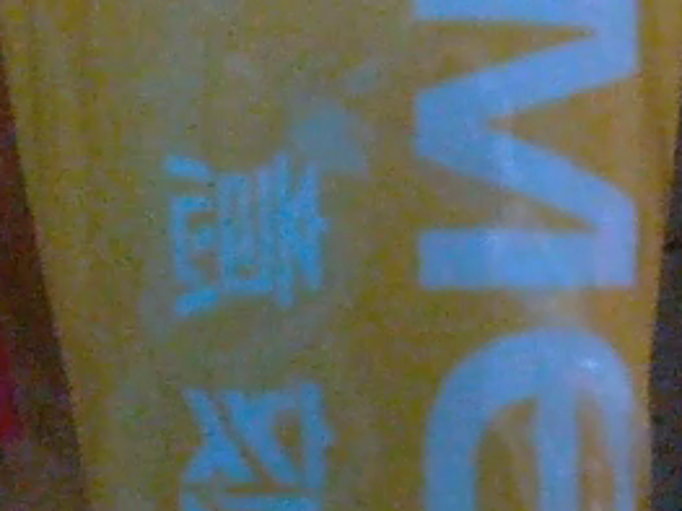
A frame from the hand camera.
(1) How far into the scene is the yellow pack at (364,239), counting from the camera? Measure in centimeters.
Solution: About 5.6 cm
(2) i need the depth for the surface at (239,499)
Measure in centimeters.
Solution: About 5.8 cm
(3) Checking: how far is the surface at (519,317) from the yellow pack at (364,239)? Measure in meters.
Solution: About 0.010 m
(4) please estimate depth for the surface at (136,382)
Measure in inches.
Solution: About 2.4 in
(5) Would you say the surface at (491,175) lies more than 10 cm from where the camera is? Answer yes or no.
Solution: No
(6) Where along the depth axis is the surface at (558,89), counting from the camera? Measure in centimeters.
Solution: About 5.8 cm
